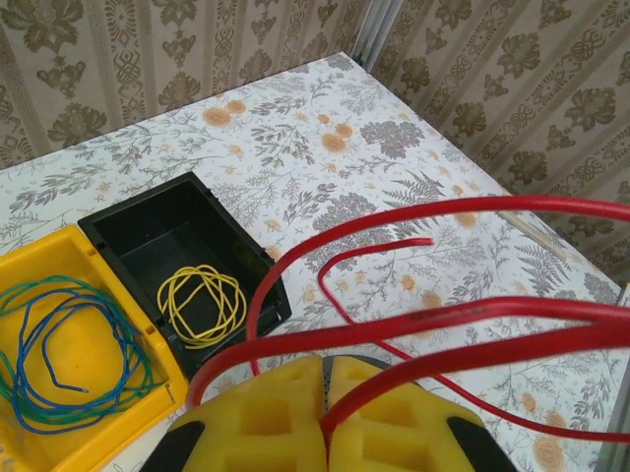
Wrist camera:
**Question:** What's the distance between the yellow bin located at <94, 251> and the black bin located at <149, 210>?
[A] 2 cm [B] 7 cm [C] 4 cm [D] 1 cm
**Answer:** [B]

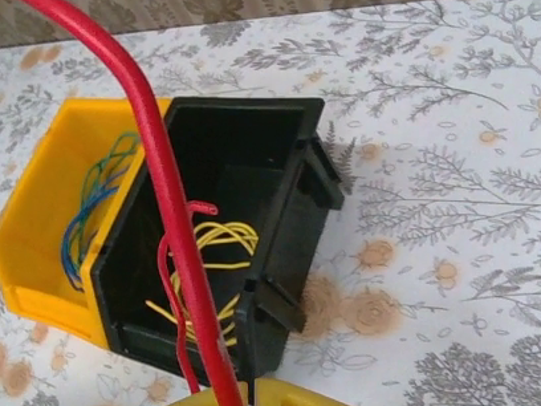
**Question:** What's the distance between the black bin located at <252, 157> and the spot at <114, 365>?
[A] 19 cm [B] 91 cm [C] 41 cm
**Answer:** [A]

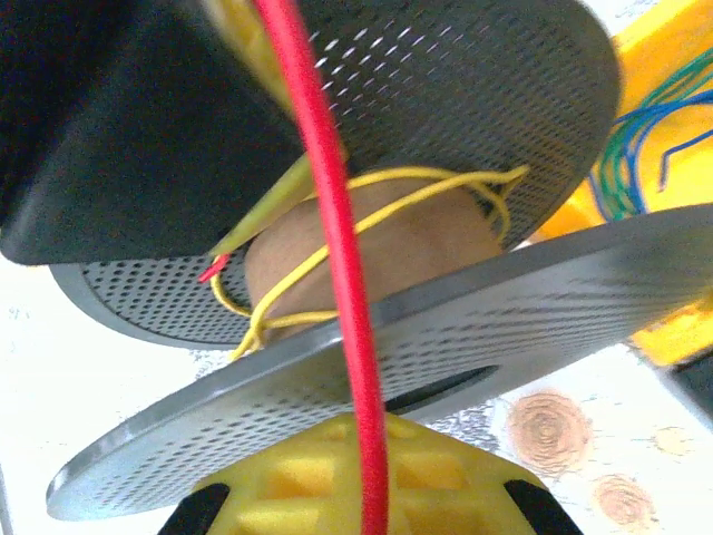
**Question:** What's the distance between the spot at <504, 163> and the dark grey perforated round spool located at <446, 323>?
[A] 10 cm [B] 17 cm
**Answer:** [A]

